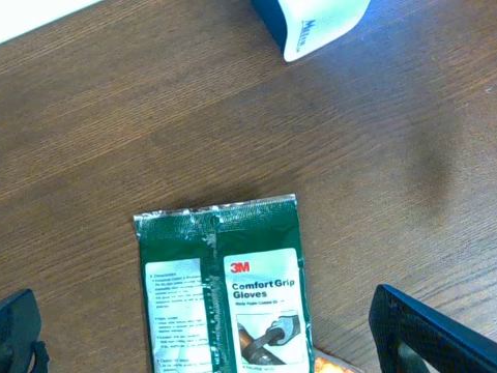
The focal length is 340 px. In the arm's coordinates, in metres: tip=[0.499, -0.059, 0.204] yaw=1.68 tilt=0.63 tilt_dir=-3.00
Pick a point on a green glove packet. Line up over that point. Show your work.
Green glove packet: at (222, 284)
Where the gripper would land: (209, 266)
Gap right in the image ≈ 0.011 m
Gap up in the image ≈ -0.014 m
Image right, in the arm's axes = (cos(yaw), sin(yaw)) = (cos(1.68), sin(1.68)) = (-0.109, 0.994)
Image up, in the arm's axes = (-sin(yaw), cos(yaw)) = (-0.994, -0.109)
Move = gap right × image right + gap up × image up = 0.011 × (-0.109, 0.994) + (-0.014) × (-0.994, -0.109) = (0.013, 0.012) m
Goal = tip + move = (0.499, -0.059) + (0.013, 0.012) = (0.512, -0.047) m
Length of the move = √(0.013² + 0.012²) = 0.018 m
Lined up before the move (within 0.02 m)? 0.018 < 0.02, so yes
